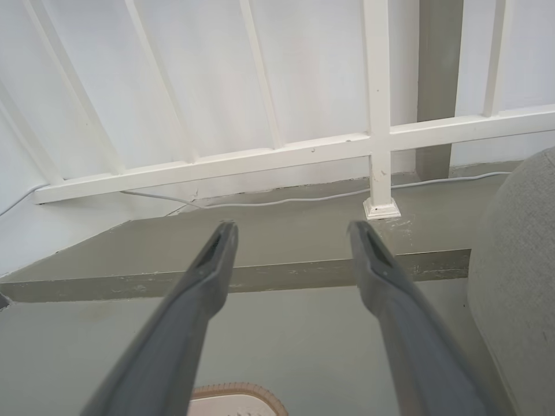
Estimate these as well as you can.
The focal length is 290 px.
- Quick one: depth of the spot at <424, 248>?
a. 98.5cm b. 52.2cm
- b
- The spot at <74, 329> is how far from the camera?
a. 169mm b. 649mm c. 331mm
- b
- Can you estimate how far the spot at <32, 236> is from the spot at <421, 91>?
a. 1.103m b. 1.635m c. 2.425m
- a
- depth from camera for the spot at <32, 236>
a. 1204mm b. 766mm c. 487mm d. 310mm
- b
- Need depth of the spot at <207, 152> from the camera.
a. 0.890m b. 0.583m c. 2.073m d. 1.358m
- a
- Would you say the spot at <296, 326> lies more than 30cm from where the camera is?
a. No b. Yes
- b
